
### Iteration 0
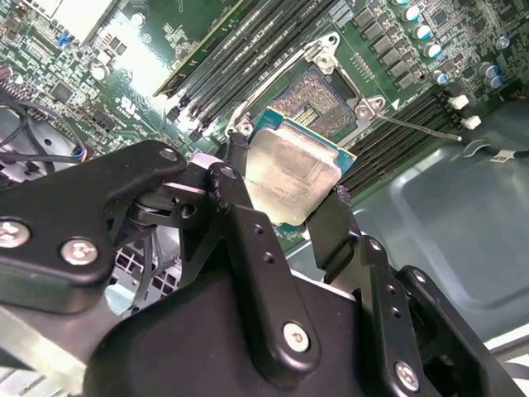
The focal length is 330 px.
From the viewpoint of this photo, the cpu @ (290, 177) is fourteen centimetres away.
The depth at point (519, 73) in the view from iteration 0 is twenty-two centimetres.

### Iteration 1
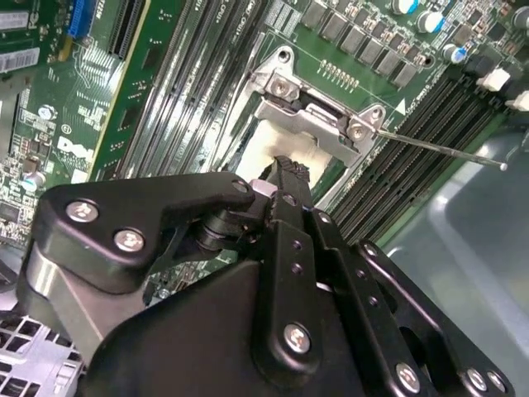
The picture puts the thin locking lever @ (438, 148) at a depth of eighteen centimetres.
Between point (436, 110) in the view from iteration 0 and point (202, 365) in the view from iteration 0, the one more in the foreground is point (202, 365) in the view from iteration 0.
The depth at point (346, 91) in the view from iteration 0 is twenty-three centimetres.
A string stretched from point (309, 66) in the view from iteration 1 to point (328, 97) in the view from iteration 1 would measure two centimetres.
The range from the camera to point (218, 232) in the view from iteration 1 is eleven centimetres.
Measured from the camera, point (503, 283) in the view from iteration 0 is seventeen centimetres away.
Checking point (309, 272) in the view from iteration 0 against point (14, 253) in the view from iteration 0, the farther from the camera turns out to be point (309, 272) in the view from iteration 0.
